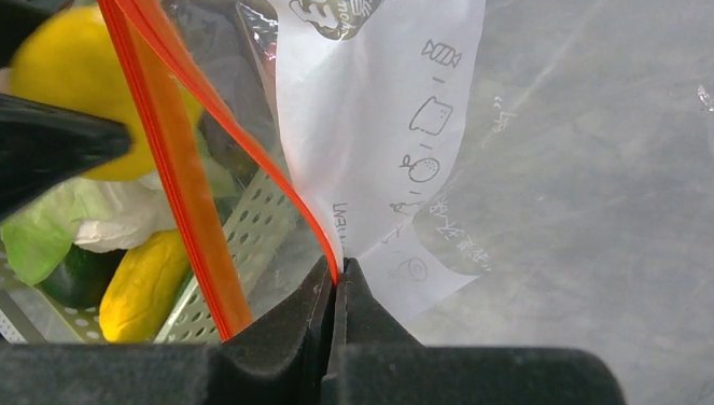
Operator: The surface at (376, 159) or the bag seen at (592, 166): which one is farther away from the camera? Answer in a sentence.
Robot: As for the surface at (376, 159) and the bag seen at (592, 166), the farther away is the bag seen at (592, 166).
Operator: Measure how far the surface at (130, 119) and the bag seen at (592, 166) are from each other. Answer in a sentence.
Robot: From the surface at (130, 119) to the bag seen at (592, 166) it is 247 mm.
Operator: What distance separates the surface at (669, 255) from the camera? Answer in a sentence.
Robot: Relative to the camera, the surface at (669, 255) sits at a depth of 256 mm.
Operator: What's the camera's distance to the surface at (335, 150)? Answer in a sentence.
Robot: The surface at (335, 150) sits 123 mm from the camera.
